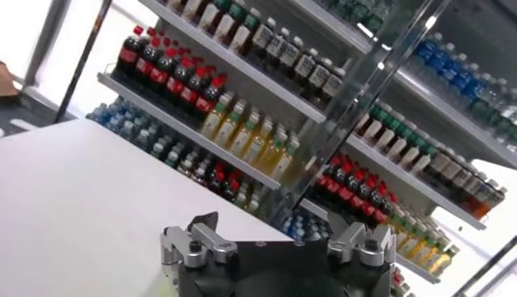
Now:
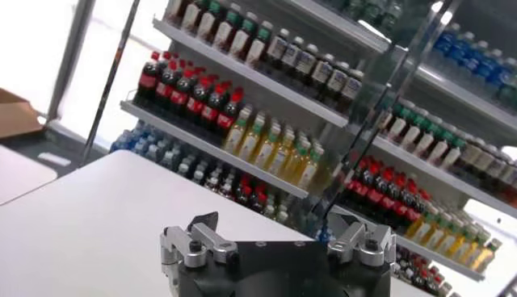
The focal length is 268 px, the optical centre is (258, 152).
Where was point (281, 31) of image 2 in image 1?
[268, 20]
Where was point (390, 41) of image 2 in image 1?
[375, 43]
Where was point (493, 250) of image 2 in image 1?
[451, 256]
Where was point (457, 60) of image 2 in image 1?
[437, 70]
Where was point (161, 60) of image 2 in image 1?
[144, 35]
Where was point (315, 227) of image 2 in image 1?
[283, 218]
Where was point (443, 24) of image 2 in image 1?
[425, 31]
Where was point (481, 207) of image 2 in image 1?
[446, 215]
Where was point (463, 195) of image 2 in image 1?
[430, 202]
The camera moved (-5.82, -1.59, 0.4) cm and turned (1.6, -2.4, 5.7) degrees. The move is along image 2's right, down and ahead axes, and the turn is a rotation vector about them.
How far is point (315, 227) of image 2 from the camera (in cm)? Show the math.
Same point in image 1: (283, 218)
Lens distortion: small
Without the rotation = (283, 218) rotated by (-1.6, 2.4, -5.7) degrees = (301, 223)
Disparity in x = 301 - 315 = -14 px
Pixels from centre = 301 - 258 = 43 px
Depth = (focal length * move right - pixels from centre * move ahead) / disparity = (268 * (-5.82) - 43 * 0.4) / (-14) = (-1559.76 - 17.2) / (-14) = -1576.96 / (-14) = 112.6 cm
